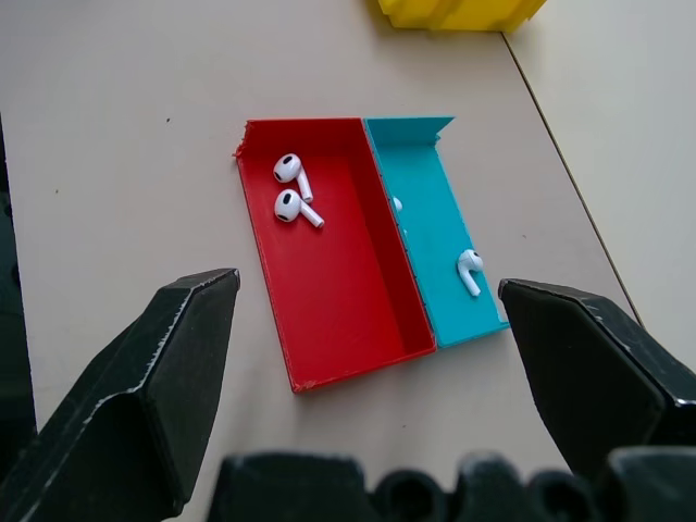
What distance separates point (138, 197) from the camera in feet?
0.764

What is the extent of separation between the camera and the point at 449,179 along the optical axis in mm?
311

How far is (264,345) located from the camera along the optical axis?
0.227 metres

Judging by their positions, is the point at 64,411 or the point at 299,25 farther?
the point at 299,25

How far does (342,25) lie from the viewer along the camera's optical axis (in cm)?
33.5

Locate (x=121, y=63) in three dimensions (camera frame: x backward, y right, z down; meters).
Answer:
(-0.258, -0.135, -0.120)

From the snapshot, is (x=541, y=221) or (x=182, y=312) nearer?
(x=182, y=312)

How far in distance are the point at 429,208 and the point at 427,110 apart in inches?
3.51

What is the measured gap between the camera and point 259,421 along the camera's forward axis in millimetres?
212

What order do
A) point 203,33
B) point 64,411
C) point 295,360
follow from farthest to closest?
1. point 203,33
2. point 295,360
3. point 64,411

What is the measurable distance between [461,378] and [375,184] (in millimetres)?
127

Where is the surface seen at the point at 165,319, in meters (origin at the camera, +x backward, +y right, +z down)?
(-0.068, -0.028, 0.009)

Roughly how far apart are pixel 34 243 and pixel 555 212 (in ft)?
1.135

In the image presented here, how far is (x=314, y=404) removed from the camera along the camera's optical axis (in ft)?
0.734

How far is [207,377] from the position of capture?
0.080 meters

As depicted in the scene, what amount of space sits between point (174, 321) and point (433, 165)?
0.890 ft

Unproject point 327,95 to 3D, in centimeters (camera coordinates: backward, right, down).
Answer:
(-30.4, -1.1, -11.8)

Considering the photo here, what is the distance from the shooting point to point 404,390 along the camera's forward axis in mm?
242

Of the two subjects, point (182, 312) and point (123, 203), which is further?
point (123, 203)

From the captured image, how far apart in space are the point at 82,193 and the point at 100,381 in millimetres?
202

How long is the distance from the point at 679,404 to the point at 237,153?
0.242 meters

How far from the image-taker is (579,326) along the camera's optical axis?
7.2 cm

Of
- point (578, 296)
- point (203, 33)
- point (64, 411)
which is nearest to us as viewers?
point (64, 411)
